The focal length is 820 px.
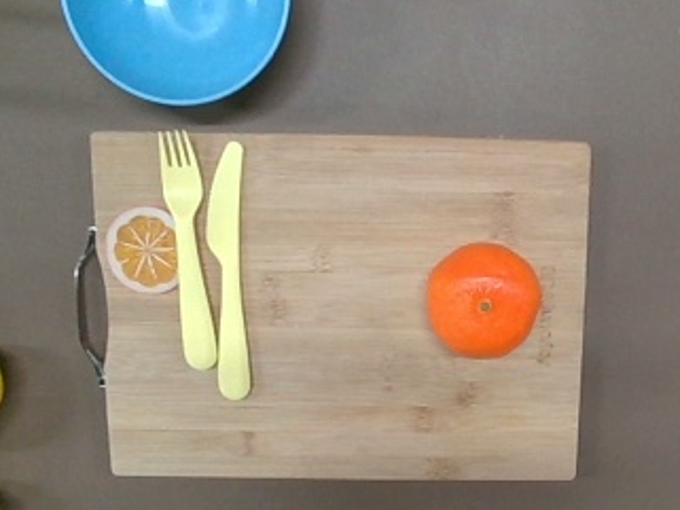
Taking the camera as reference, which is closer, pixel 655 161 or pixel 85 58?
pixel 655 161

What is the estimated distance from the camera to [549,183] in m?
0.537

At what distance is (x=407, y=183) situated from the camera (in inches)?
21.60

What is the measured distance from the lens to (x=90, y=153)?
584 millimetres

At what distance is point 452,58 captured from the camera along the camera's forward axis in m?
0.551

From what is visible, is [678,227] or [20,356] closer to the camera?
[678,227]

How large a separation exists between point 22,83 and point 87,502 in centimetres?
29.1

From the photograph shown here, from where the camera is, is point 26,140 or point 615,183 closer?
point 615,183

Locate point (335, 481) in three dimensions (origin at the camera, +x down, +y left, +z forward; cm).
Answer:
(16.3, 0.2, 58.7)

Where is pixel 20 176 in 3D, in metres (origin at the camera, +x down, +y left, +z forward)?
(-0.050, 0.209, 0.591)

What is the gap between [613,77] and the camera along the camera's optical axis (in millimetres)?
539

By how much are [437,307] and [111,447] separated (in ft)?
0.834

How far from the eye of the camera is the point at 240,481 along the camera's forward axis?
59.5cm

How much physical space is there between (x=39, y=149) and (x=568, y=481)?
0.429 metres

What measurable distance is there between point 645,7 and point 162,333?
1.279 feet

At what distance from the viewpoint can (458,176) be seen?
0.544m

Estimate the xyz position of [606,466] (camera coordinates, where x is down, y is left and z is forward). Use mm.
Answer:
(153, -192, 563)

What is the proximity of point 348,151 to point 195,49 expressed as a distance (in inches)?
4.51

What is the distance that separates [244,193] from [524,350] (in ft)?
0.703

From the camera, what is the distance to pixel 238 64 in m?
0.539

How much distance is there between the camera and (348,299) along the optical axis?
22.08 inches
